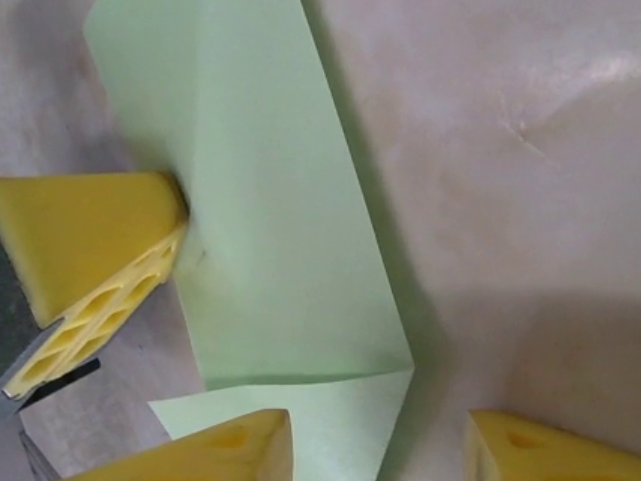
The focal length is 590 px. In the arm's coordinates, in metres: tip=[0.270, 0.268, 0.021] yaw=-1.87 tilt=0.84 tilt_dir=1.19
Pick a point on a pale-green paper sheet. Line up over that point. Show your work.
Pale-green paper sheet: at (197, 27)
Spot straight below the gripper: (431, 403)
Error right in the image ≈ -0.066 m
Error up in the image ≈ 0.058 m
Image right, in the arm's axes = (cos(yaw), sin(yaw)) = (cos(-1.87), sin(-1.87)) = (-0.295, -0.956)
Image up, in the arm's axes = (-sin(yaw), cos(yaw)) = (0.956, -0.295)
Move = error right × image right + error up × image up = -0.066 × (-0.295, -0.956) + 0.058 × (0.956, -0.295) = (0.075, 0.046) m
Target = tip + move = (0.270, 0.268) + (0.075, 0.046) = (0.345, 0.314) m
Length of the move = √(0.075² + 0.046²) = 0.088 m
Lined up to begin with (within 0.02 m)? 0.088 ≥ 0.02, so no
